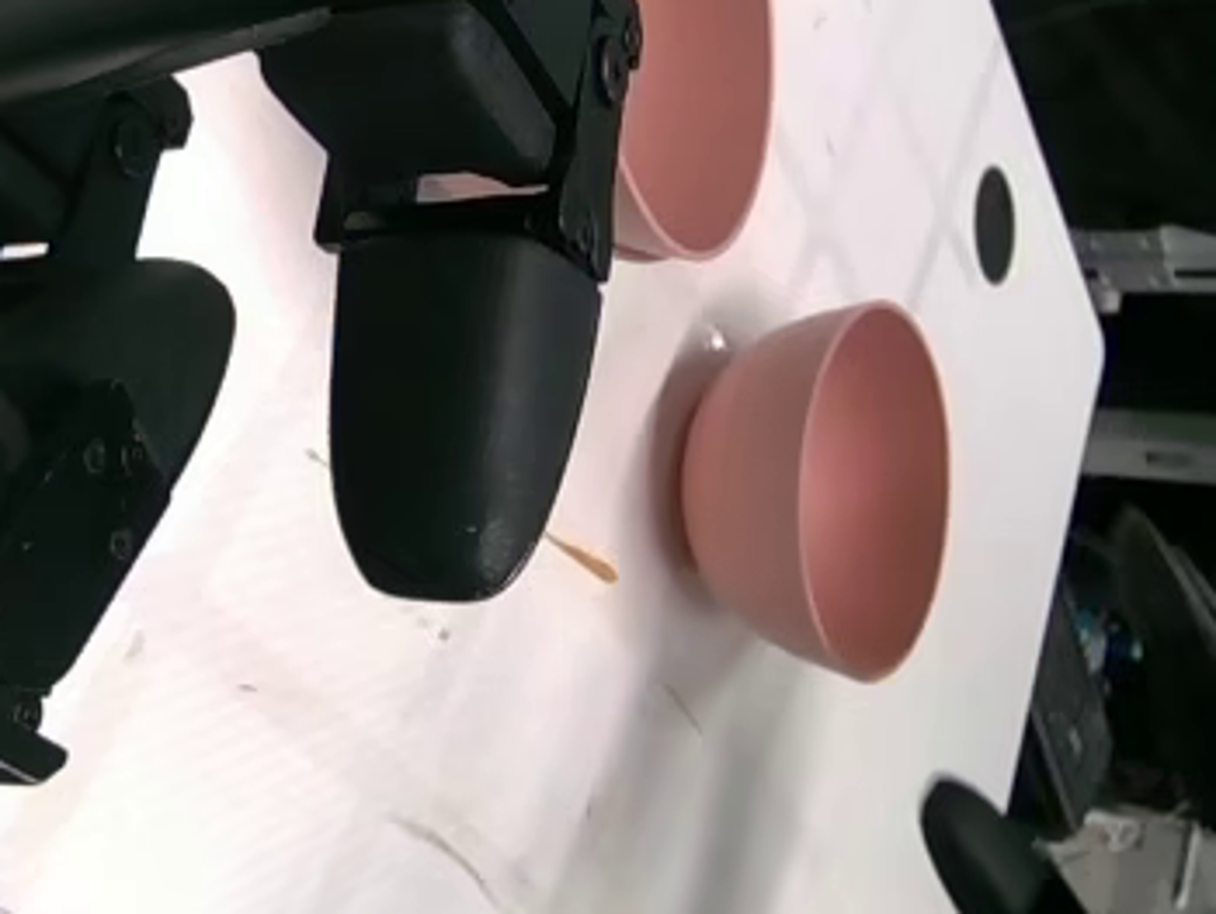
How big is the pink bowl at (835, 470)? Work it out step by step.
Real size ≈ 10.2 cm
Edge pixels: (816, 317), (816, 662)
Apparent size = 662 - 317 = 345 px
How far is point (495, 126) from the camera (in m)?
0.121
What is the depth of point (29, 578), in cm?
9.6
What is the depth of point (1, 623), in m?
0.093
